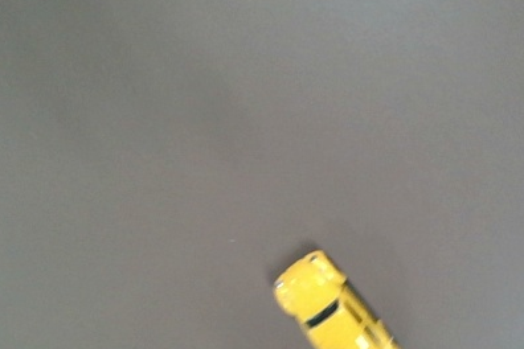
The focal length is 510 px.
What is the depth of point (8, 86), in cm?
37.7
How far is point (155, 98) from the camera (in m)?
0.369
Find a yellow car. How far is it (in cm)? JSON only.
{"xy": [314, 292], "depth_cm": 35.1}
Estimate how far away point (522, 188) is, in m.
0.354
